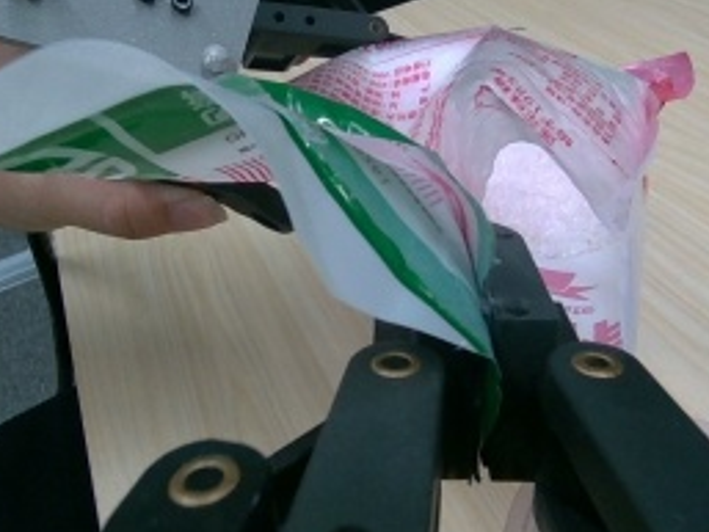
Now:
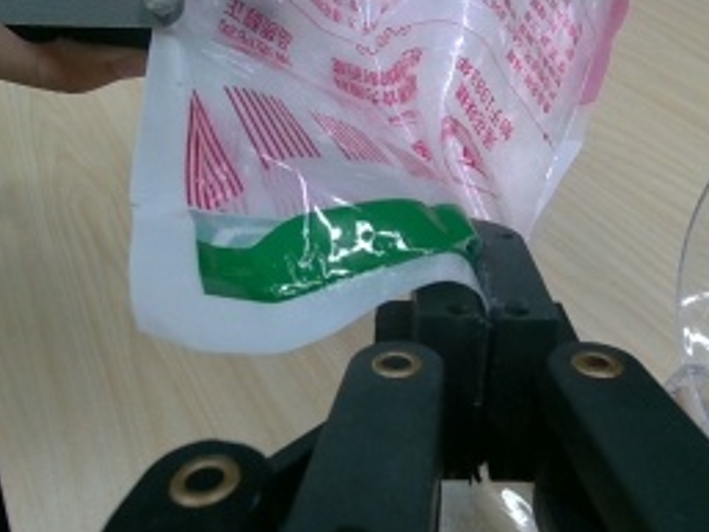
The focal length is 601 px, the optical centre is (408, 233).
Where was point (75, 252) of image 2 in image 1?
[180, 305]
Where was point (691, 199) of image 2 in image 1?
out of view
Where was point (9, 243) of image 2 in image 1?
[117, 294]
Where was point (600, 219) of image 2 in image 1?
out of view
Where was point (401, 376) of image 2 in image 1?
on the gripper
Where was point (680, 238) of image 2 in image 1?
out of view
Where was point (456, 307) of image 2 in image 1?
on the gripper
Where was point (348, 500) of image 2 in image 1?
on the gripper
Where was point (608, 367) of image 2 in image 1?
on the gripper
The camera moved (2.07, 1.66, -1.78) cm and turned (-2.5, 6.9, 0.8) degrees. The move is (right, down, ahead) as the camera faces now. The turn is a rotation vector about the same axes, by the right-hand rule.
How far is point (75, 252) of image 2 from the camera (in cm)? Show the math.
Match in image 1: (180, 305)
Lens distortion: small
With the camera's turn undone = (180, 305) rotated by (2.5, -6.9, -0.8) degrees = (95, 286)
Parallax in y = 286 - 252 = 34 px
Pixels from centre = 286 - 233 = 53 px
Depth = (focal length * move down - pixels from centre * move ahead) / parallax = (601 * 1.66 - 53 * (-1.78)) / 34 = (997.66 - (-94.34)) / 34 = 1092 / 34 = 32.1 cm
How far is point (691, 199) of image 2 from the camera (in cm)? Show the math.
Match in image 1: out of view, so can't triangulate
Depth by eye ≈ 33.6 cm
